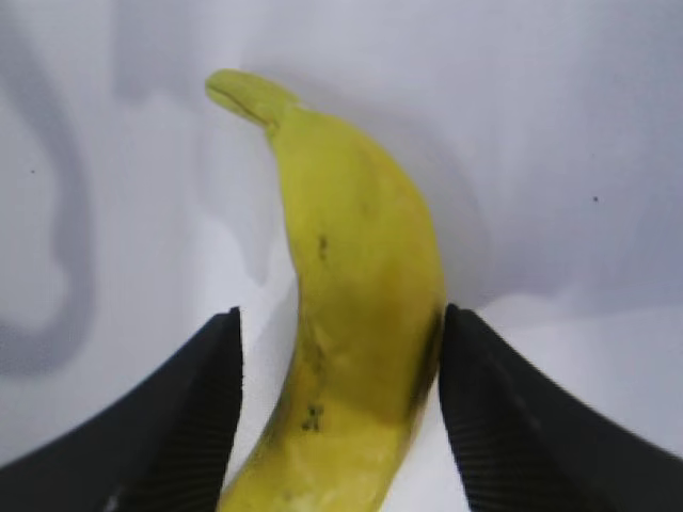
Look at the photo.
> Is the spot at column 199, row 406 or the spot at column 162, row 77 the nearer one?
The spot at column 199, row 406
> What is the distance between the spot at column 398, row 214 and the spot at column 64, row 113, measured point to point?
About 118 mm
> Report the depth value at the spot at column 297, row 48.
About 144 mm
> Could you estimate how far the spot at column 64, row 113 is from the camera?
About 164 mm
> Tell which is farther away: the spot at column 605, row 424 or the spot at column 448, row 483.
The spot at column 448, row 483
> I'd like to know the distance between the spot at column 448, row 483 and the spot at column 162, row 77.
About 141 mm
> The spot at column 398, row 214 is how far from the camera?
About 108 mm
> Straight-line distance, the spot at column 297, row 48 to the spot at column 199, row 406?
About 98 mm
